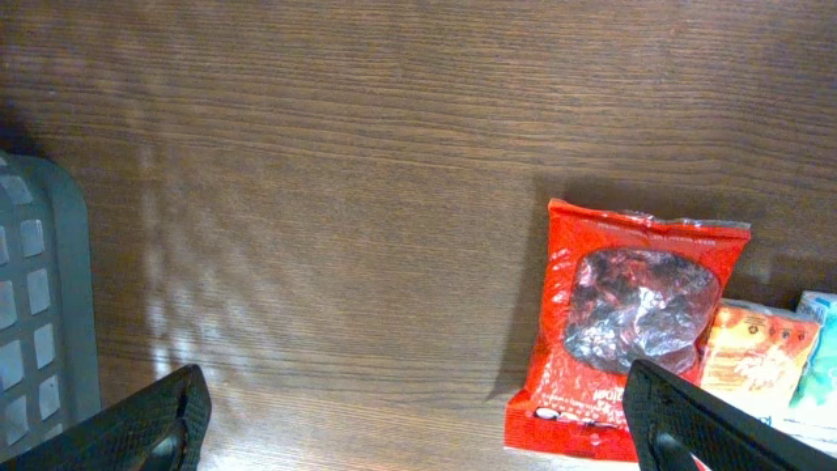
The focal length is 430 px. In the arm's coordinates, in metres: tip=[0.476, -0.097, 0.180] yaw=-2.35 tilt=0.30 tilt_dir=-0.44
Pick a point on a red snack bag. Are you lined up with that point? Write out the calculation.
Red snack bag: at (641, 267)
Spot straight below the gripper: (448, 238)
Gap right in the picture ~ 0.112 m
Gap up in the picture ~ -0.009 m
Picture right, in the arm's axes = (cos(yaw), sin(yaw)) = (cos(-2.35), sin(-2.35)) = (-0.703, -0.711)
Picture up, in the arm's axes = (-sin(yaw), cos(yaw)) = (0.711, -0.703)
Move = gap right * picture right + gap up * picture up = 0.112 * (-0.703, -0.711) + (-0.009) * (0.711, -0.703) = (-0.085, -0.073) m
Goal = tip + move = (0.476, -0.097) + (-0.085, -0.073) = (0.391, -0.170) m
Distance to move = sqrt((-0.085)**2 + (-0.073)**2) = 0.112 m
Lined up (within 0.02 m)? 0.112 >= 0.02, so no
